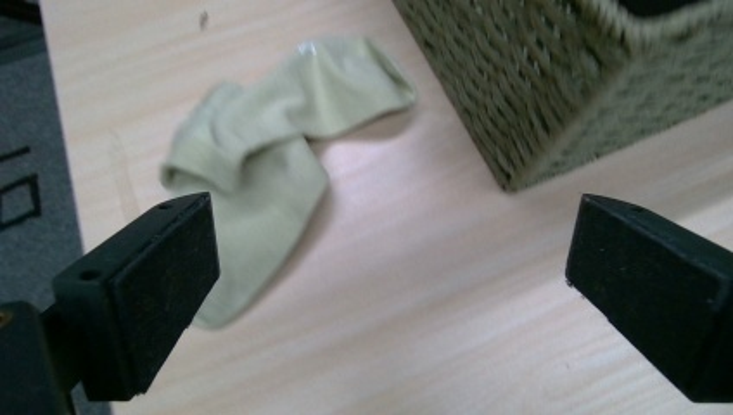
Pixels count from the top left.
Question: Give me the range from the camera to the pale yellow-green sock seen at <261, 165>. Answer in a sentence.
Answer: From the viewpoint of this photo, the pale yellow-green sock seen at <261, 165> is 221 mm away.

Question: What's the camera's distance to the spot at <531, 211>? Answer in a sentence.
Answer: The z-distance from the camera to the spot at <531, 211> is 220 mm.

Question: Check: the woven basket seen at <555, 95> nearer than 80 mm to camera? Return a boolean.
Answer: False

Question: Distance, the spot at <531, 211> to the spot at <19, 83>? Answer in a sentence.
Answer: The spot at <19, 83> lies at a distance from the spot at <531, 211> of about 1378 mm.

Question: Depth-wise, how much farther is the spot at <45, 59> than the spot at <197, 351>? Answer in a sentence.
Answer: The distance from the camera to the spot at <45, 59> exceeds that to the spot at <197, 351> by 856 mm.

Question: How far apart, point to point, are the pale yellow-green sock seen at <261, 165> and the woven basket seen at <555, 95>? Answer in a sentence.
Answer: distance from the pale yellow-green sock seen at <261, 165> to the woven basket seen at <555, 95> is roughly 156 mm

